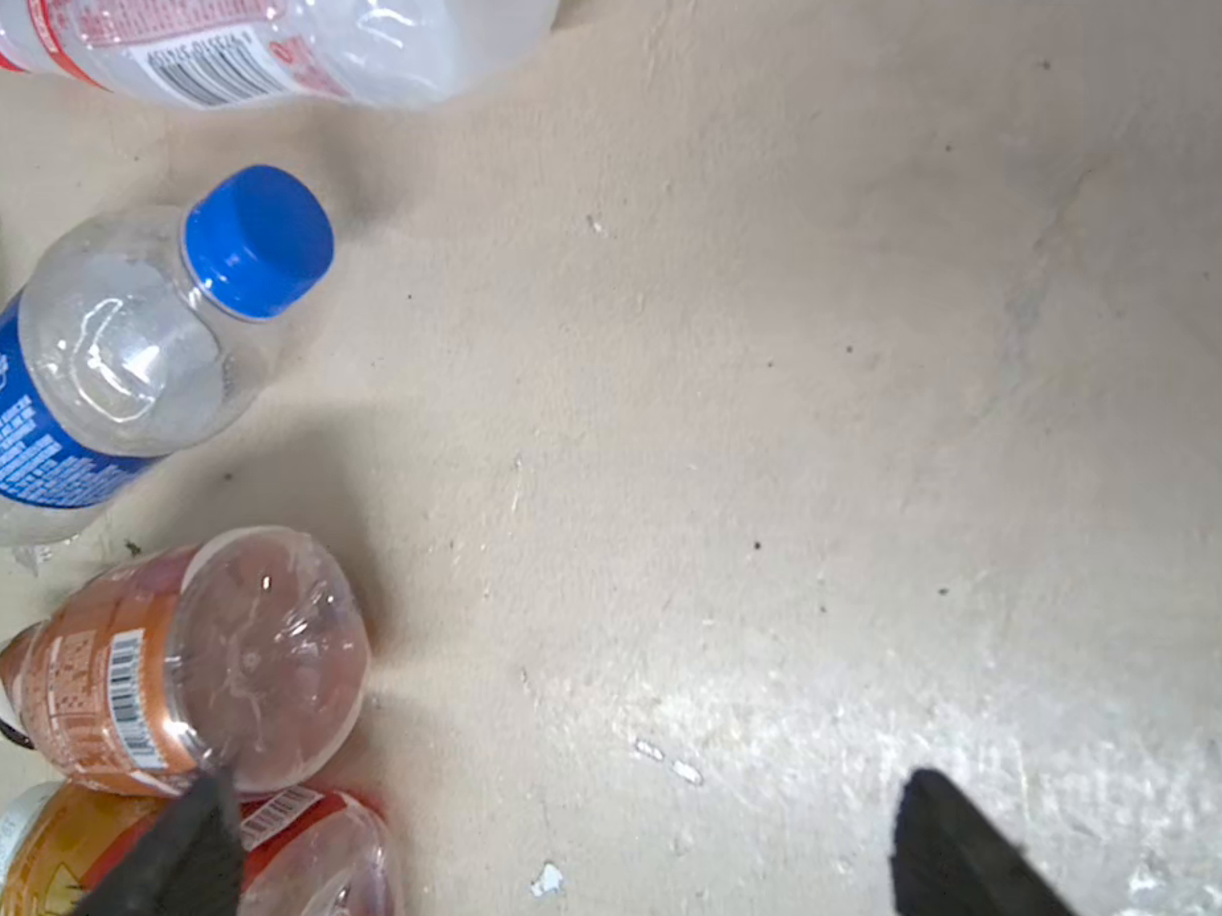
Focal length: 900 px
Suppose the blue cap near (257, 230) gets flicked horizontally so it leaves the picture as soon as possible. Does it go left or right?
Left.

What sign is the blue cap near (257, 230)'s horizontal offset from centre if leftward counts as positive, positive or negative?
Positive.

